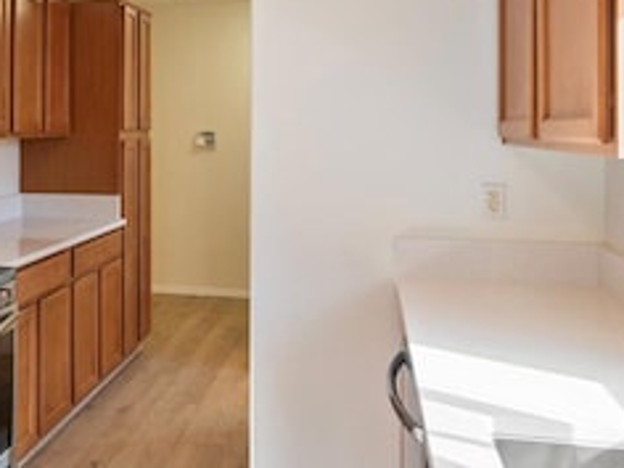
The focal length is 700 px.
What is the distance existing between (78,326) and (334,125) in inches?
65.6

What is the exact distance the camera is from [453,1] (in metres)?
2.48

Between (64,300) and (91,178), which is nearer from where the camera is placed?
(64,300)

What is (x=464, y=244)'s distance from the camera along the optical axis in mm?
2557

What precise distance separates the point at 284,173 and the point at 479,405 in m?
1.30

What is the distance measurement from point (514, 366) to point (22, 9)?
2.74 meters

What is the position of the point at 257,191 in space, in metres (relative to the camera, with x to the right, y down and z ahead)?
(-0.22, -0.17, 2.63)

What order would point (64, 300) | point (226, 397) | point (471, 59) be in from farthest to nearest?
1. point (226, 397)
2. point (64, 300)
3. point (471, 59)

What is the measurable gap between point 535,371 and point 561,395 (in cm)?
13

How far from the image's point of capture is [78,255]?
10.8ft

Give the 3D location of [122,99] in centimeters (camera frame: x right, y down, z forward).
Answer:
(-110, -78, 384)

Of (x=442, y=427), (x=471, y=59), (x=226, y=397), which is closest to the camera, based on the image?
(x=442, y=427)

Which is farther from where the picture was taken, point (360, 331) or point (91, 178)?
point (91, 178)

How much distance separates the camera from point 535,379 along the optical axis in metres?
1.64

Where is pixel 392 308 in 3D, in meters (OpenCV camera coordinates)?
(0.25, 0.24, 2.65)

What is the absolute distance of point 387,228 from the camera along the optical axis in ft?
8.57

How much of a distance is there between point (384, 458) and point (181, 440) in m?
1.03

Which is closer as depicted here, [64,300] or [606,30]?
[606,30]

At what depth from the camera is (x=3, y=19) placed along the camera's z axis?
2.99m

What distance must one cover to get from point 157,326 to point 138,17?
2240 mm

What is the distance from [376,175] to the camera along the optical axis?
259cm

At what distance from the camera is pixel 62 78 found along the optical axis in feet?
12.1

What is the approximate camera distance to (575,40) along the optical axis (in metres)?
1.59
